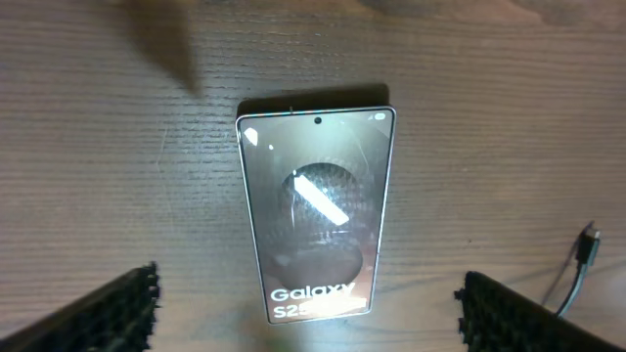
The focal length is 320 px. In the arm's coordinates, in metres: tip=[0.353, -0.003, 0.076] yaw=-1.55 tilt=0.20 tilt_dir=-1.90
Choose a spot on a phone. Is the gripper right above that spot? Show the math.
Phone: pixel (316, 153)
Going straight down, the gripper lands at: (284, 166)
Gap right in the picture ≈ 0.016 m
Gap up in the picture ≈ 0.007 m
Picture right, in the arm's axes = (cos(yaw), sin(yaw)) = (cos(-1.55), sin(-1.55)) = (0.021, -1.000)
Picture up, in the arm's axes = (-sin(yaw), cos(yaw)) = (1.000, 0.021)
Move = gap right * picture right + gap up * picture up = 0.016 * (0.021, -1.000) + 0.007 * (1.000, 0.021) = (0.007, -0.016) m
Target = tip + move = (0.353, -0.003) + (0.007, -0.016) = (0.360, -0.019) m
Distance to move = sqrt(0.007^2 + (-0.016)^2) = 0.017 m
Lined up (within 0.02 m)? 0.017 < 0.02, so yes
